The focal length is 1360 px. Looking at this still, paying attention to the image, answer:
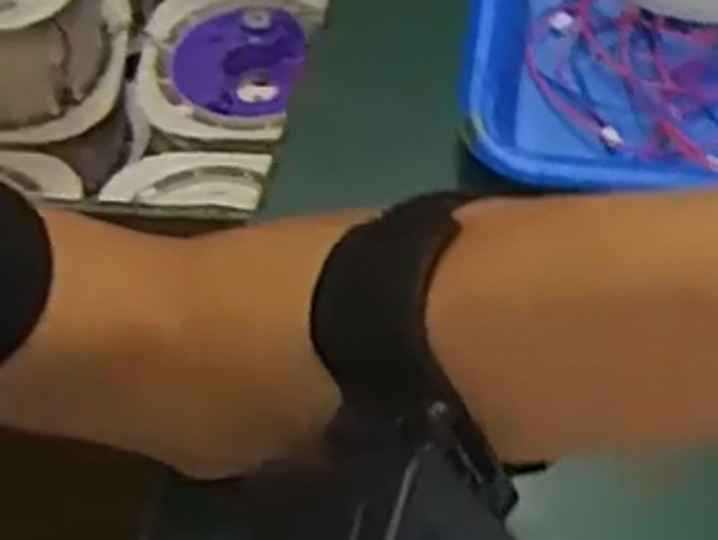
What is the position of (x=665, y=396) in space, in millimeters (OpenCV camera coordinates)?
(61, 25, 268)

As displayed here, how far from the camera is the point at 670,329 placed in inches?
9.74

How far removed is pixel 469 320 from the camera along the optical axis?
0.945 feet

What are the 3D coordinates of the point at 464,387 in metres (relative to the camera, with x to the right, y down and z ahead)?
(0.023, 0.026, 0.299)

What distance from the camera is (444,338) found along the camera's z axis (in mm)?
296

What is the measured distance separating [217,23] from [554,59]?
42.4 centimetres

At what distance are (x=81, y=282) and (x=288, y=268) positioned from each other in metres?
0.051

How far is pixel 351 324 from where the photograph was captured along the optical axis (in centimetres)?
31.9

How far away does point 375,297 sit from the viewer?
1.021 feet

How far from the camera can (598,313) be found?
258 millimetres

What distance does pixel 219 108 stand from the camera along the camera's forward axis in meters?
0.864

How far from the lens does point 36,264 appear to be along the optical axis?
0.325 meters

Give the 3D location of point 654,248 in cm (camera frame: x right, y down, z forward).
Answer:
(5.5, -0.4, 24.8)

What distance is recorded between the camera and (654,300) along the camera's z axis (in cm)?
24.4

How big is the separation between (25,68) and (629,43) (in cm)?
40.9
